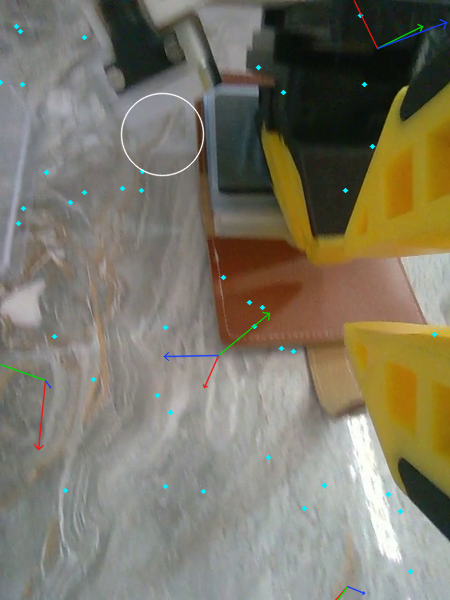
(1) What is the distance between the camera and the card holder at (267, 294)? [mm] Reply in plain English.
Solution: The image puts the card holder at (267, 294) at a depth of 179 millimetres.
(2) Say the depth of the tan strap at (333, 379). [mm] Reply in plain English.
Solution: The range from the camera to the tan strap at (333, 379) is 167 millimetres.
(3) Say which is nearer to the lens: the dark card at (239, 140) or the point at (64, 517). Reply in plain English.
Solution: Comparing the dark card at (239, 140) with the point at (64, 517), the nearer to the camera is the point at (64, 517).
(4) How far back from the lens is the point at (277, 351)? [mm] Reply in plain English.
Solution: In this image, the depth of the point at (277, 351) is roughly 169 millimetres.
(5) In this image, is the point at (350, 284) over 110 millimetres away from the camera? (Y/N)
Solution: Y
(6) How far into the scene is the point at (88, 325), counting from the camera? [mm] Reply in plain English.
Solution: The distance from the camera to the point at (88, 325) is 161 millimetres.
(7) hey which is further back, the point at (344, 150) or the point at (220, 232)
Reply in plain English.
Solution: Between the point at (344, 150) and the point at (220, 232), the object deeper in the scene is the point at (220, 232).
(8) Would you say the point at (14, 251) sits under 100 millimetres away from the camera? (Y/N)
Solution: N
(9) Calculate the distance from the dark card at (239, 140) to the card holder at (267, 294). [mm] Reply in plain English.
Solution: Taking depth into account, the dark card at (239, 140) and the card holder at (267, 294) are 88 millimetres apart.
